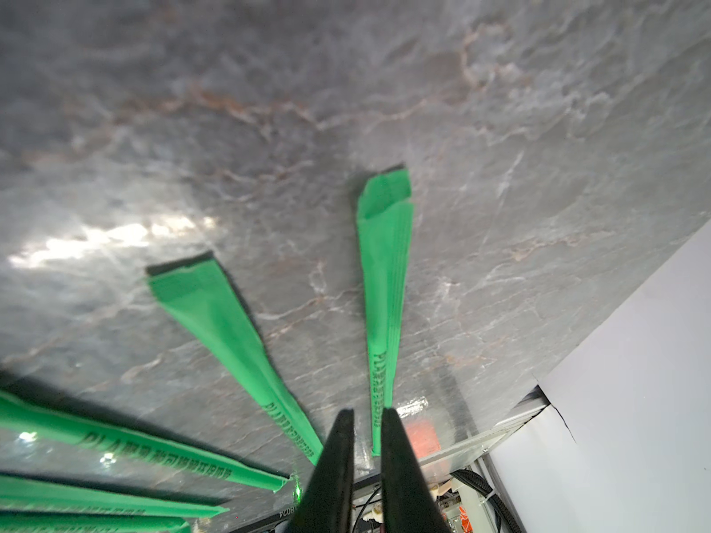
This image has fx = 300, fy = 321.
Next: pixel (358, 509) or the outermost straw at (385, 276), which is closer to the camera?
Pretty sure it's the outermost straw at (385, 276).

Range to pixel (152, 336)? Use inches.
3.1in, roughly.

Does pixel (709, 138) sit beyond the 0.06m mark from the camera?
yes

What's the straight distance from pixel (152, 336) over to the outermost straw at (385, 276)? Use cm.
roughly 6.2cm

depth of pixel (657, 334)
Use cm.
22.2cm from the camera.

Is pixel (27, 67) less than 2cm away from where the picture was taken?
no

